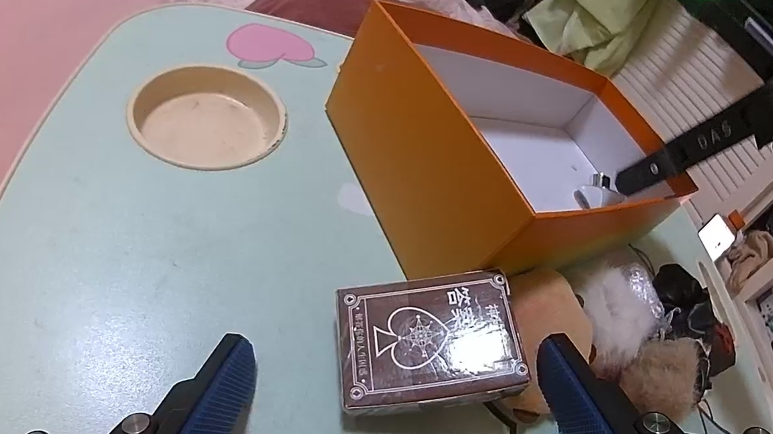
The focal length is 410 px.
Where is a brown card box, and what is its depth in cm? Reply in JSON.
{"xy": [430, 341], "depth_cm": 11.8}
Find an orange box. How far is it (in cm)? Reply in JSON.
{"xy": [470, 133], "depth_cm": 12.8}
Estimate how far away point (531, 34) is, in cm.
111.1
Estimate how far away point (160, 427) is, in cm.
6.7
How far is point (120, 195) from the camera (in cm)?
12.9
